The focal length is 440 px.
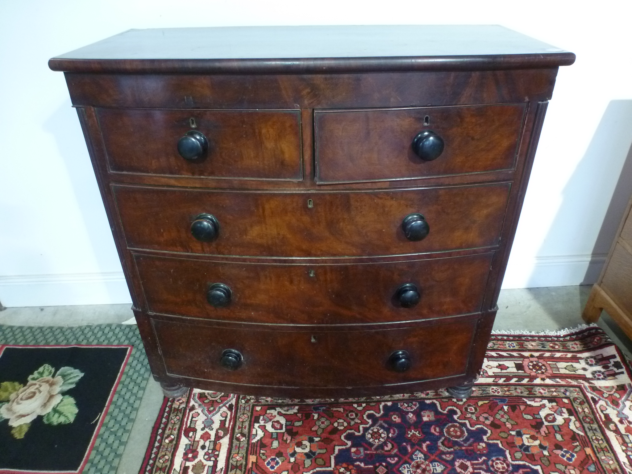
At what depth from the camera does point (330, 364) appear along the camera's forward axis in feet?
3.83

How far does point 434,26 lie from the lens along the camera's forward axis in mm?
1178

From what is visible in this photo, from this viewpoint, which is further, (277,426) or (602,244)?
(602,244)

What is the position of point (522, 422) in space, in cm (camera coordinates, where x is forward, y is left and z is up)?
(128, -60, -54)

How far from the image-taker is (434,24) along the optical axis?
1.26 metres

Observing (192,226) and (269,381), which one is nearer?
(192,226)

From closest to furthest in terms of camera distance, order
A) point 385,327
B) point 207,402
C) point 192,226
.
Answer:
point 192,226
point 385,327
point 207,402

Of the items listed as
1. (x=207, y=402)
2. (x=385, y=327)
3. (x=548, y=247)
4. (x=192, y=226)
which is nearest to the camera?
(x=192, y=226)

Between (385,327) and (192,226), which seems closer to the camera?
(192,226)

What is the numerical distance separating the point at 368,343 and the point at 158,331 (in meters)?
0.56

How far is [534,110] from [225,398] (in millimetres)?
1154

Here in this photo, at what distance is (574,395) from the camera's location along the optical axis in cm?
135

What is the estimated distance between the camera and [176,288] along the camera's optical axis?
1072 mm

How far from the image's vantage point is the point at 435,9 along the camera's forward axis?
1252 millimetres

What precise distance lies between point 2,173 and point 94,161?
2.70 feet

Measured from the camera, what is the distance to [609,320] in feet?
5.41

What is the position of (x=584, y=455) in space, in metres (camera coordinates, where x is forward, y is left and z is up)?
(1.19, -0.73, -0.60)

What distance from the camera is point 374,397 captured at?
136cm

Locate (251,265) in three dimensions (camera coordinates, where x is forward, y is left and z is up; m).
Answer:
(1.01, 0.15, -0.07)

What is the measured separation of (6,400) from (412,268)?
1317 millimetres

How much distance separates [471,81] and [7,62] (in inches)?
52.1

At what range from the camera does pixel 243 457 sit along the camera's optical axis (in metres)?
1.20

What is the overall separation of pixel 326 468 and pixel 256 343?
15.4 inches
